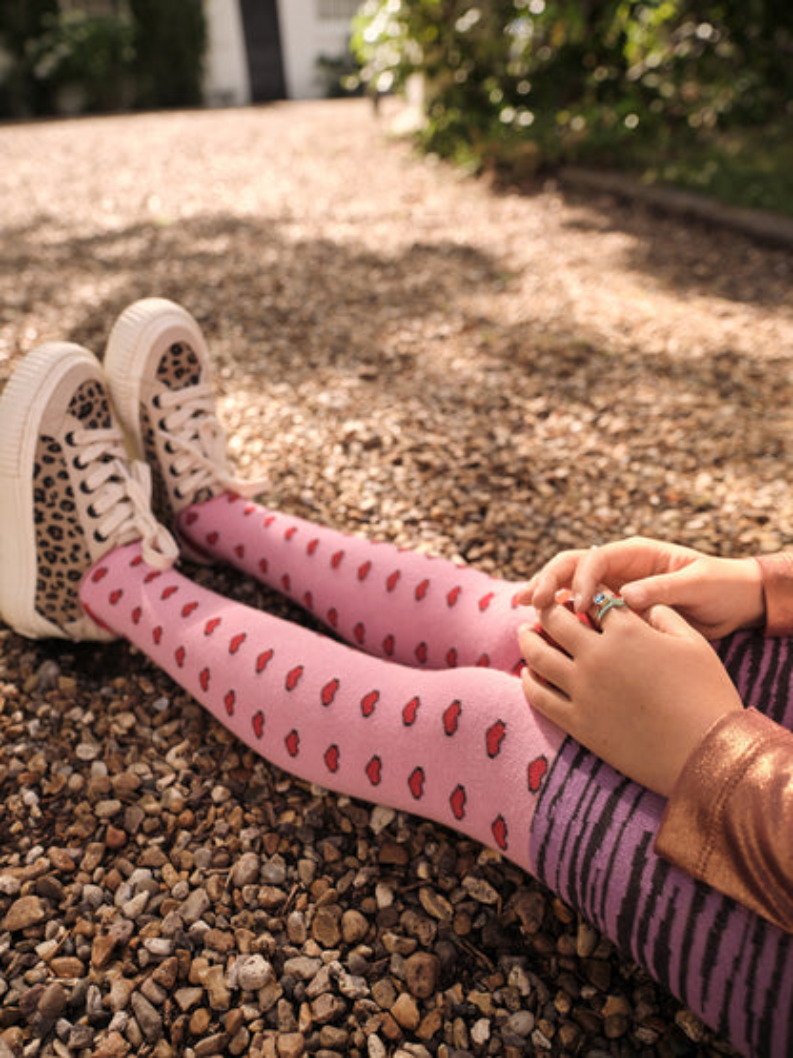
Input: Find the distance between the leopard print sneaker located at (170, 405) and the camera.
Output: 72.5 centimeters.
Input: need width of the leopard print sneaker located at (170, 405)
Output: 6.9 centimeters.
